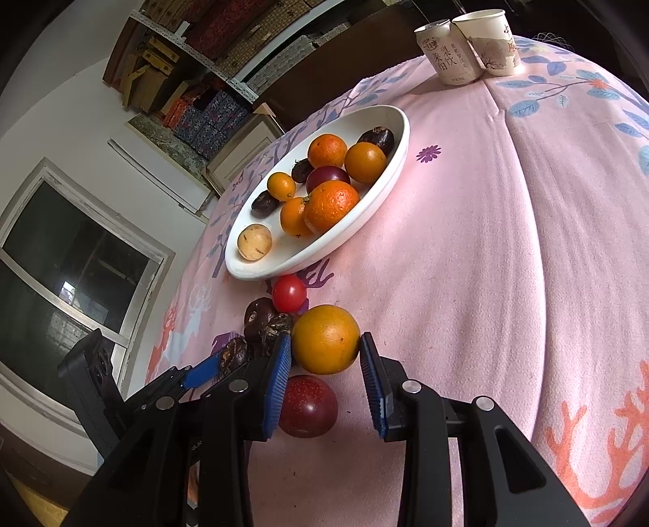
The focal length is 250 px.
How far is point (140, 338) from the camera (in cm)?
104.4
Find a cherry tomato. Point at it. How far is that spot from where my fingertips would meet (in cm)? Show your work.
Where the fingertips would meet: pixel (328, 345), depth ≈ 12.9 cm
Cherry tomato: pixel (289, 291), depth ≈ 19.2 cm
Forward = object depth - fingertip depth = 19.2 - 12.9 = 6.3 cm
Right of the fingertips ≈ -3.0 cm
Down from the fingertips ≈ -2.5 cm
Straight-line distance = sqrt(forward^2 + right^2 + down^2) = sqrt(6.3^2 + (-3.0)^2 + (-2.5)^2) = 7.4 cm
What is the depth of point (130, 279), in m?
1.20
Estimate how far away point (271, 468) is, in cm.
13.8
